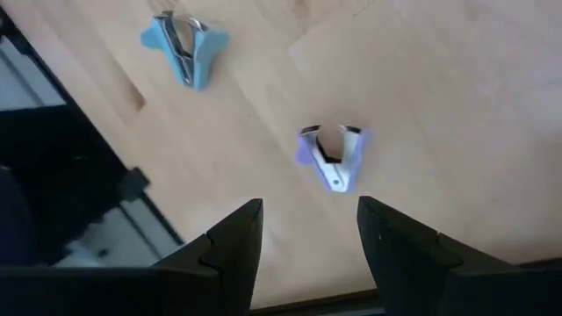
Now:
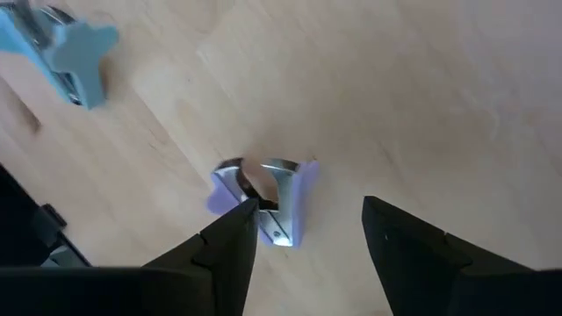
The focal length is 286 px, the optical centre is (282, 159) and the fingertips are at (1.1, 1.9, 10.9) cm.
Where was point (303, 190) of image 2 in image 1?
[361, 146]
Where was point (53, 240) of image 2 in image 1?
[133, 197]
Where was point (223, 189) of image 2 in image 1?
[305, 148]
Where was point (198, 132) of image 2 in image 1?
[280, 108]
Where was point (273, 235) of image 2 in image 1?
[332, 183]
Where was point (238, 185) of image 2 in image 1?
[316, 145]
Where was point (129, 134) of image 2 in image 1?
[223, 110]
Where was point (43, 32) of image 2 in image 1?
[175, 33]
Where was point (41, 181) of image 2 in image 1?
[136, 147]
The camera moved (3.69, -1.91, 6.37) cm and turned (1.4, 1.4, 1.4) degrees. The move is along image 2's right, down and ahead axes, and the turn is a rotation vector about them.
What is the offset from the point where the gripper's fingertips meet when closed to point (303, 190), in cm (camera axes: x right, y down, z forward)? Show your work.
In image 1: (361, 146)
Lens distortion: small
With the camera's turn undone = (361, 146) rotated by (-1.4, -1.4, -1.4) degrees = (353, 151)
Shift in x = 353 - 303 = 50 px
Pixels from centre = 353 - 282 = 71 px
Depth = (focal length × move right - pixels from centre × move ahead) / shift = (286 × 3.69 - 71 × 6.37) / 50 = (1055.34 - 452.27) / 50 = 603.07 / 50 = 12.1 cm
Right of the camera = (x - centre x) × depth / focal length = (303 - 282) × 12.1 / 286 = 0.9 cm
Down from the camera = (y - centre y) × depth / focal length = (190 - 159) × 12.1 / 286 = 1.3 cm
Offset = (right, down, depth) - fingertips = (0.9, 1.3, 12.1) - (1.1, 1.9, 10.9) = (-0.2, -0.6, 1.2) cm
Would closing now pinch that exact spot? maybe
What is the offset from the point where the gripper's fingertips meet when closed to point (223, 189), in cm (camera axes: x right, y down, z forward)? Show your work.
In image 1: (305, 148)
Lens distortion: small
With the camera's turn undone = (305, 148) rotated by (-1.4, -1.4, -1.4) degrees = (298, 155)
Shift in x = 298 - 223 = 75 px
Pixels from centre = 298 - 282 = 16 px
Depth = (focal length × move right - pixels from centre × move ahead) / shift = (286 × 3.69 - 16 × 6.37) / 75 = (1055.34 - 101.92) / 75 = 953.42 / 75 = 12.7 cm
Right of the camera = (x - centre x) × depth / focal length = (223 - 282) × 12.7 / 286 = -2.6 cm
Down from the camera = (y - centre y) × depth / focal length = (189 - 159) × 12.7 / 286 = 1.3 cm
Offset = (right, down, depth) - fingertips = (-2.6, 1.3, 12.7) - (1.1, 1.9, 10.9) = (-3.7, -0.6, 1.8) cm
Would closing now pinch that exact spot? no
